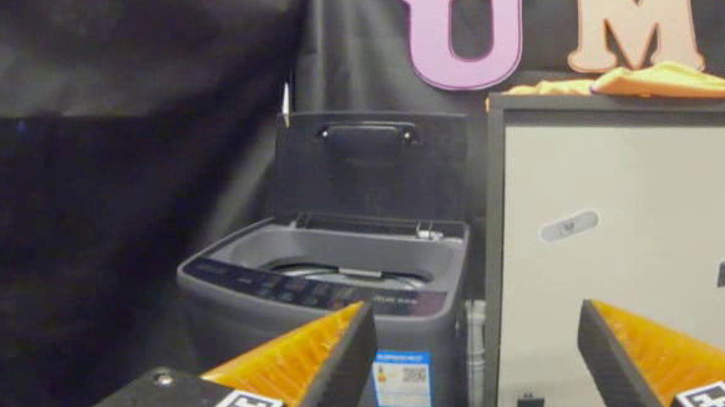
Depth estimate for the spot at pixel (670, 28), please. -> about 609 millimeters
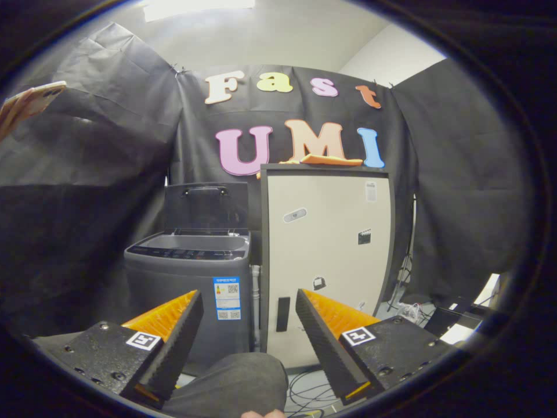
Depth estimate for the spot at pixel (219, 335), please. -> about 390 millimeters
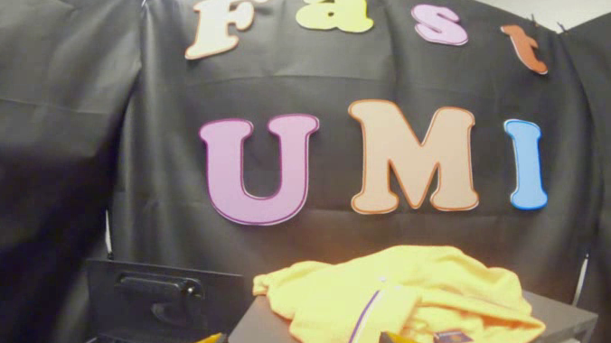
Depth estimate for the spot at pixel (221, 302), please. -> about 448 millimeters
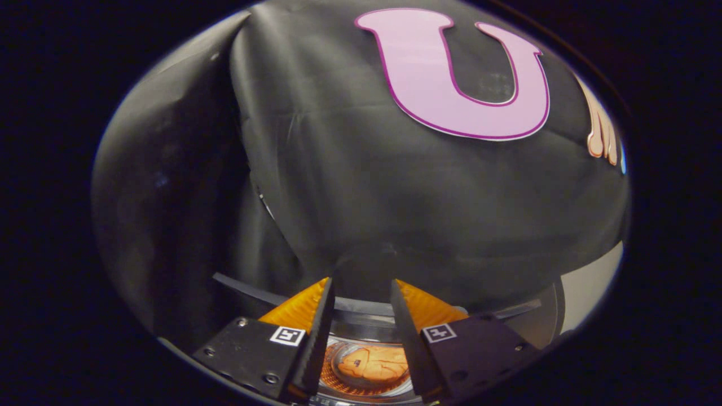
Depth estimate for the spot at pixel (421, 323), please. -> about 77 millimeters
